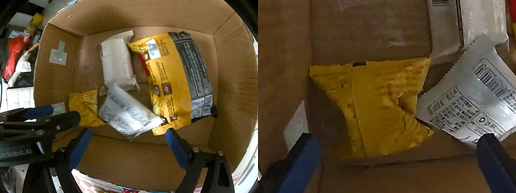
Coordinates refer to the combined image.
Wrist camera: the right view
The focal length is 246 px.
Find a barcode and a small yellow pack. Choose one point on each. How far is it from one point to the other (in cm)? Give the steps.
Barcode: at (492, 80), depth ~ 15.8 cm
Small yellow pack: at (378, 110), depth ~ 15.3 cm
Gap in the image plane ~ 7.9 cm
Depth gap = 15.8 - 15.3 = 0.5 cm
Distance = sqrt(gap in the image plane**2 + depth gap**2) = sqrt(7.9**2 + 0.5**2) = 7.9 cm
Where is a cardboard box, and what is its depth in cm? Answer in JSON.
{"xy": [267, 21], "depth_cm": 9.3}
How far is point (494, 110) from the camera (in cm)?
17.3
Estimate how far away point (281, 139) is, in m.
0.10
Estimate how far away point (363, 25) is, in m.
0.17
